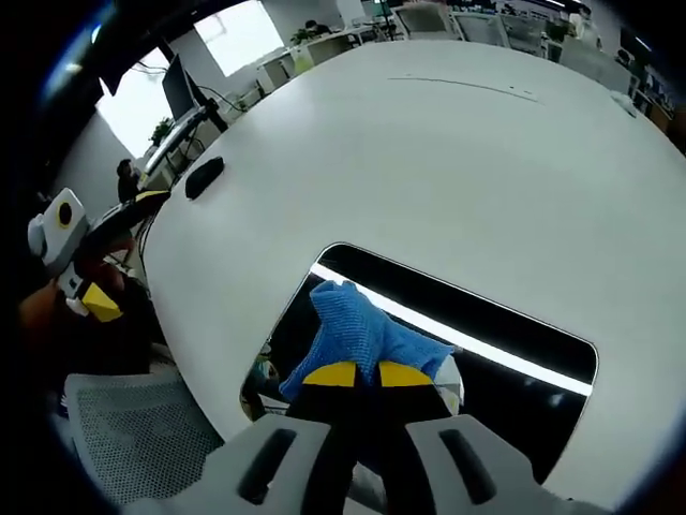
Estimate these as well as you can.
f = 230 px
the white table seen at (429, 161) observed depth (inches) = 7.9
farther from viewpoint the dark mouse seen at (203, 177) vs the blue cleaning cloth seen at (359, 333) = dark mouse
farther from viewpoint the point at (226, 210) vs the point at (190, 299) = point at (226, 210)
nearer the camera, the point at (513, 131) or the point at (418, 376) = point at (418, 376)
